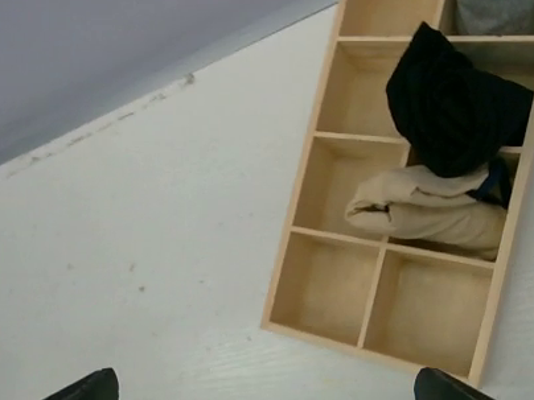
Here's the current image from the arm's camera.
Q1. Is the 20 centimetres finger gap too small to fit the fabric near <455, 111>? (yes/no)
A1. no

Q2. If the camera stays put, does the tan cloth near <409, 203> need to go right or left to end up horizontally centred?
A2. left

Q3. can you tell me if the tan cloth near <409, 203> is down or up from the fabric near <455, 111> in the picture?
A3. down

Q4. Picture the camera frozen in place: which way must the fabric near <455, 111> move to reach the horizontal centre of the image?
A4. left

